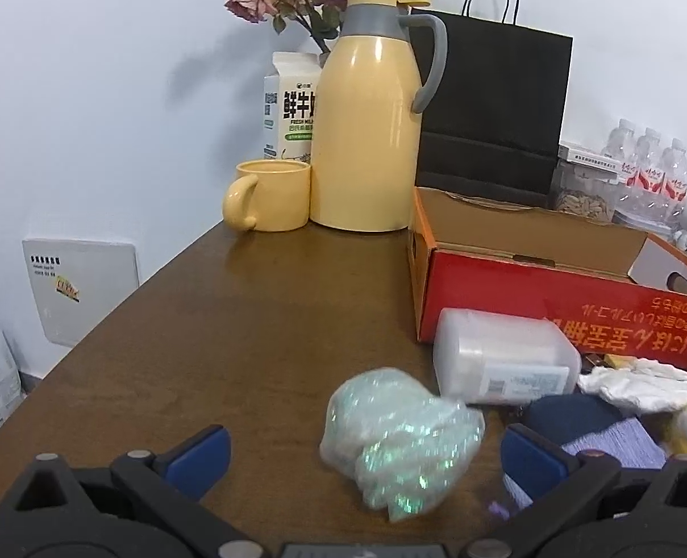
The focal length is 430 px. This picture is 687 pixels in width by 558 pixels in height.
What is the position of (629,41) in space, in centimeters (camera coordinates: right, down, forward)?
(51.9, -46.5, 56.8)

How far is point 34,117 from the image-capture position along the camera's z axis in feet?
2.626

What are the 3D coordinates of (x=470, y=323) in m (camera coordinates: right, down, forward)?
(0.078, 0.027, 0.254)

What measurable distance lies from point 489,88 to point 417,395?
0.557 metres

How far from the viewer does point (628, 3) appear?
1.756 ft

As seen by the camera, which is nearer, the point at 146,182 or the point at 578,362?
the point at 578,362

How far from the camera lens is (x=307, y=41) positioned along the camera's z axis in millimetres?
680

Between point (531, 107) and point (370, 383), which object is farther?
point (531, 107)

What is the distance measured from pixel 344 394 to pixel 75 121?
3.201ft

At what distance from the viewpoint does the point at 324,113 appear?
49.7 centimetres

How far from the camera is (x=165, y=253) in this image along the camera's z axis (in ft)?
2.934

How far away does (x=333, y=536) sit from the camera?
162 millimetres

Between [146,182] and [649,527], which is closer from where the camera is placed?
[649,527]

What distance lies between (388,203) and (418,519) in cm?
40.7

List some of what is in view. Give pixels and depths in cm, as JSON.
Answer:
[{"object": "black paper bag", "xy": [494, 109], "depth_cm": 58.3}, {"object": "yellow thermos jug", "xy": [370, 114], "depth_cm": 47.6}, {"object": "yellow mug", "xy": [270, 196], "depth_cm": 50.3}]

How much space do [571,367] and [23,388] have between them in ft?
5.377

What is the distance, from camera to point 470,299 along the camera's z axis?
0.919 ft

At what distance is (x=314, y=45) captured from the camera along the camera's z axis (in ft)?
2.236
